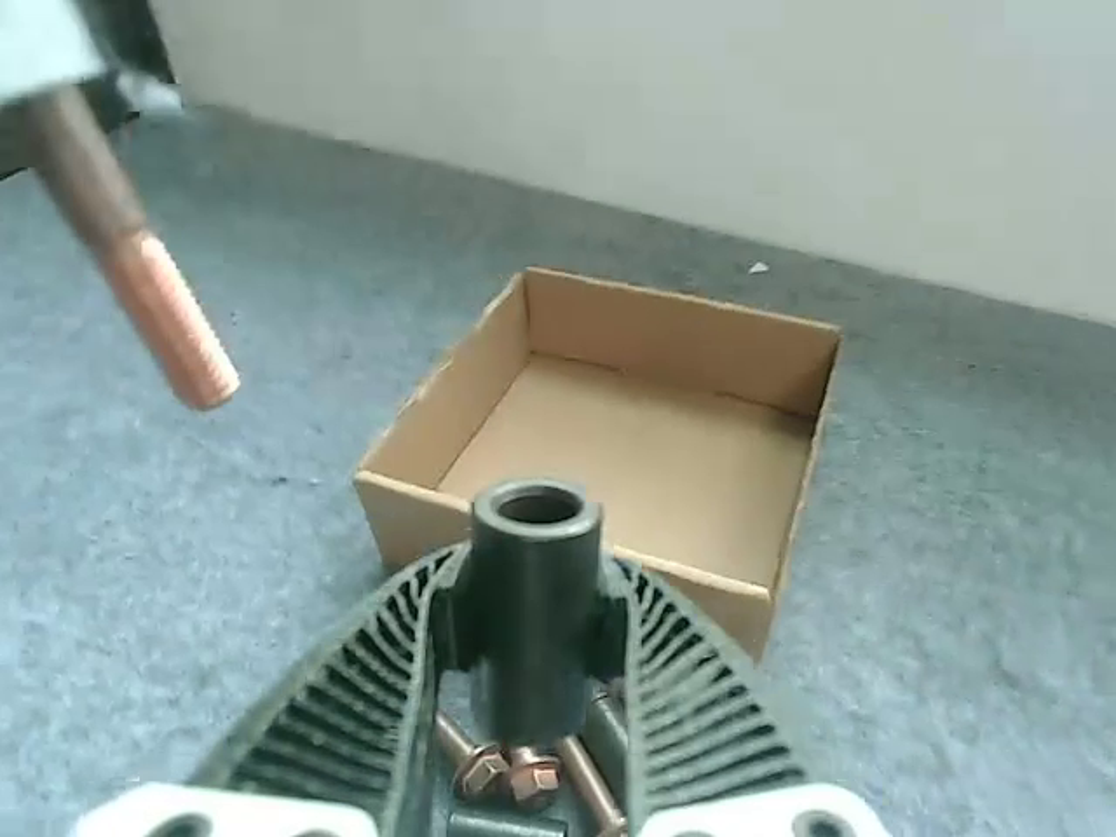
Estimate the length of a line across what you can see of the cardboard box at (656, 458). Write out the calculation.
Physical span ≈ 17.1 cm
Edge pixels: (410, 398), (803, 494)
Span in the image = sqrt((803 - 410)^2 + (494 - 398)^2) = 405 px
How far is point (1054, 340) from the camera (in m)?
0.412
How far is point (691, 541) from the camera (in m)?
0.322
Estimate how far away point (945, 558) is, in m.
0.314
